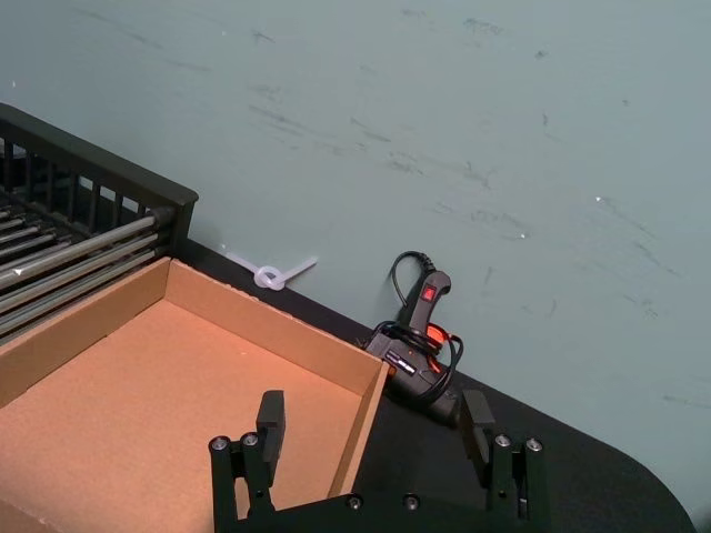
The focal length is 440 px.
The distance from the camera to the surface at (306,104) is 38.5 centimetres.
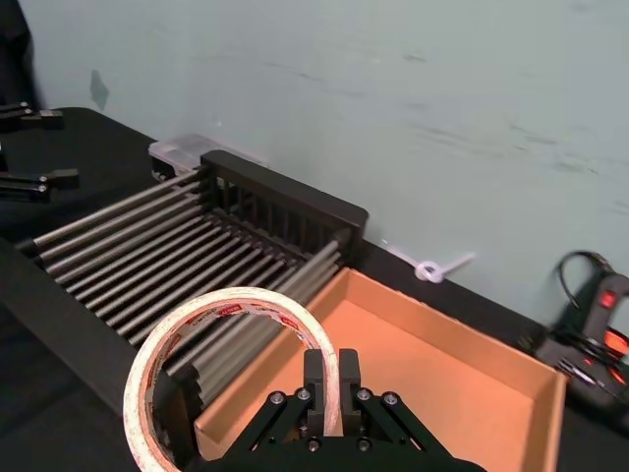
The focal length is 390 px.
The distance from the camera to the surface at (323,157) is 47.9 centimetres.
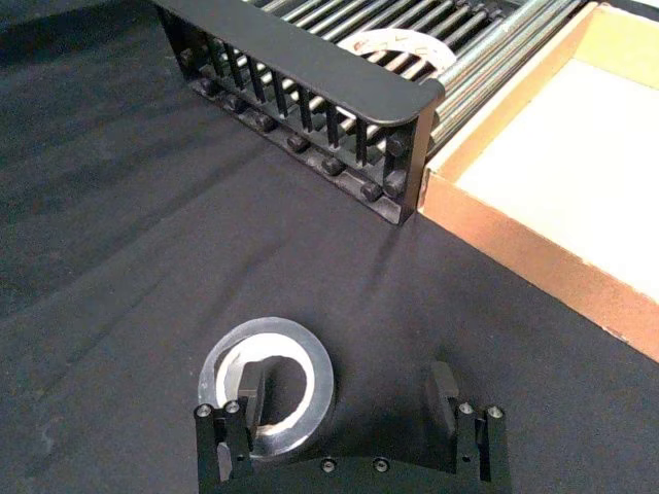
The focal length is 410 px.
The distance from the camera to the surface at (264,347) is 19.3 centimetres.
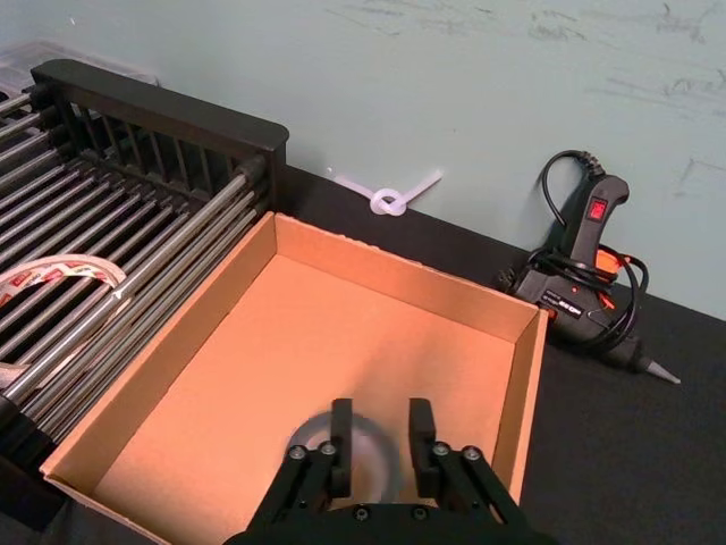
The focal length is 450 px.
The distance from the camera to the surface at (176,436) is 24.6 centimetres.
